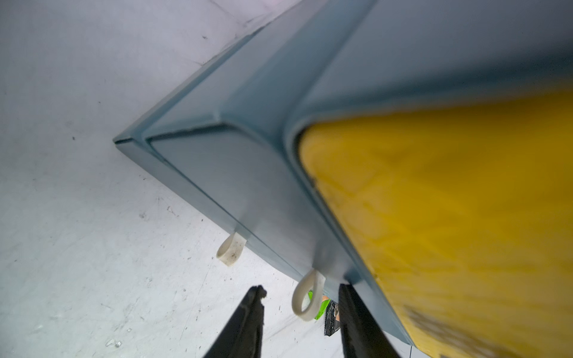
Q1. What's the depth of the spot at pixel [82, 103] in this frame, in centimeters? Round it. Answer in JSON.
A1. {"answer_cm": 11}

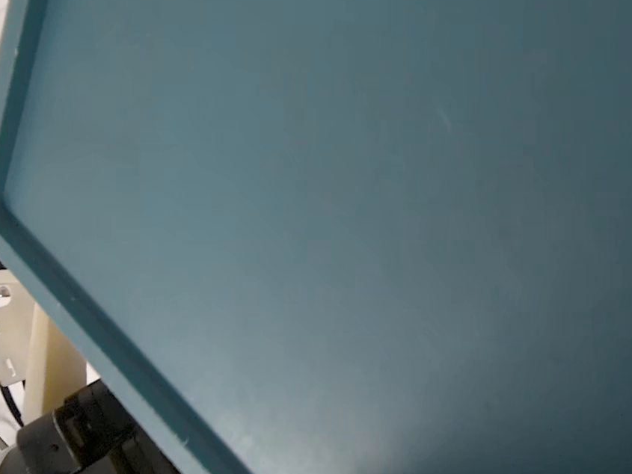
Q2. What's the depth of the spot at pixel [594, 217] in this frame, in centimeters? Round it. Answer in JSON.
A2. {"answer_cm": 7}

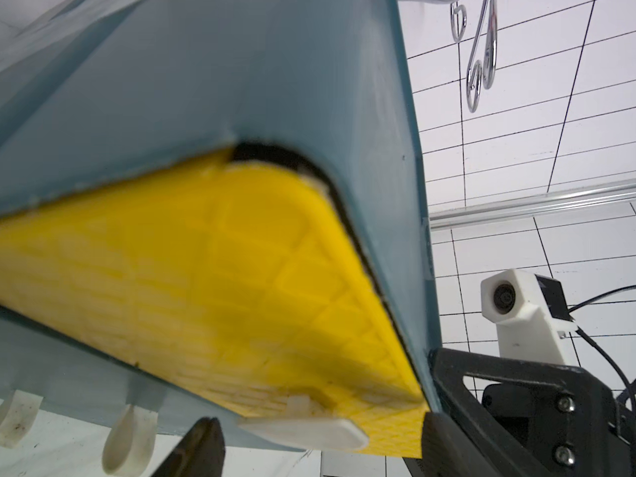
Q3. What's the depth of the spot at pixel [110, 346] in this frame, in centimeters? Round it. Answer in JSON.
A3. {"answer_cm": 8}

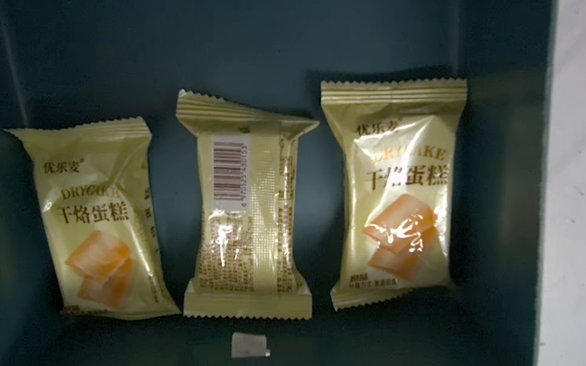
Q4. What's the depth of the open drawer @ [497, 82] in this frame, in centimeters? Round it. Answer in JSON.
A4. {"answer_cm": 14}

